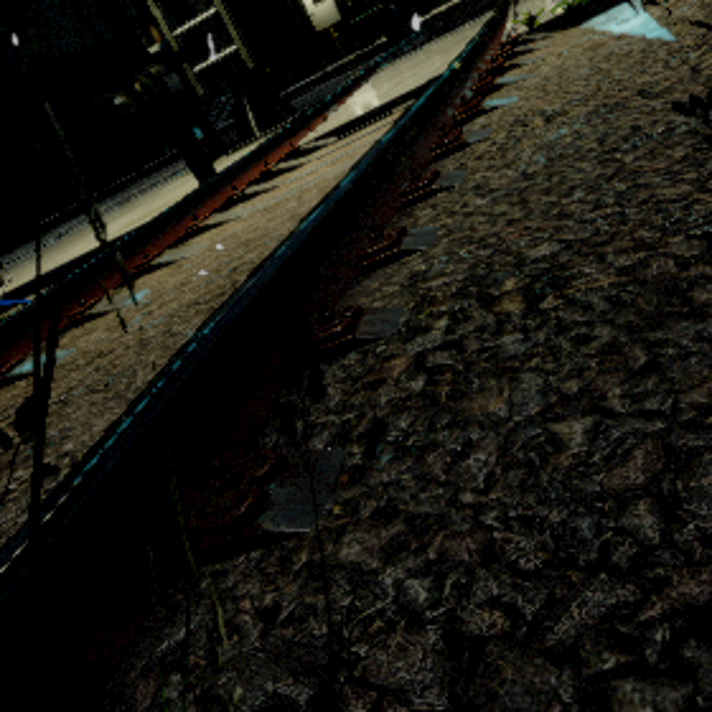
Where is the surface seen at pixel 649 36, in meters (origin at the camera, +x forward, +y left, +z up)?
(4.58, -1.65, 1.77)

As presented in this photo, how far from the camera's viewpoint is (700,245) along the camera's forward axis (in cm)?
161

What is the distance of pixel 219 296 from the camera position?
318 centimetres

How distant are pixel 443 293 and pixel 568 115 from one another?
1714mm

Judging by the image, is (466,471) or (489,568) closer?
(489,568)

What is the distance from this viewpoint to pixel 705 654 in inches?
29.1

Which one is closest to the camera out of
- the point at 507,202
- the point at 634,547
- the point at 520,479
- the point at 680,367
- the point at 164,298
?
the point at 634,547

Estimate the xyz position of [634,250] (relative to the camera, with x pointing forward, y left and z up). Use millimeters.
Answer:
(1695, -587, 217)

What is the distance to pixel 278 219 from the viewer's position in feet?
14.3

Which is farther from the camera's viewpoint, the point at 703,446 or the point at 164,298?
the point at 164,298

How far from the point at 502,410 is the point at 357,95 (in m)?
9.08

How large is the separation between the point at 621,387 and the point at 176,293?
9.27ft

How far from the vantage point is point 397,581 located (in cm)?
99

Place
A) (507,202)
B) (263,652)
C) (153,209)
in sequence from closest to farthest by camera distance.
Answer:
(263,652) < (507,202) < (153,209)

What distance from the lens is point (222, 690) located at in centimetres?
94

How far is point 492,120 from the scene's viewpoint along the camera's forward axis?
145 inches

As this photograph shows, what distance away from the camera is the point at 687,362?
4.02ft

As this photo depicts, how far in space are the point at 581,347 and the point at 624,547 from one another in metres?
0.54

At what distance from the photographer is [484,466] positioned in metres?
1.15

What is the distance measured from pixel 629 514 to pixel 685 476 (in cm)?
9

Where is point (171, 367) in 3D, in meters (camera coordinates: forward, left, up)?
(1.51, 0.33, -0.03)

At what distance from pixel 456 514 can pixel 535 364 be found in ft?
1.33
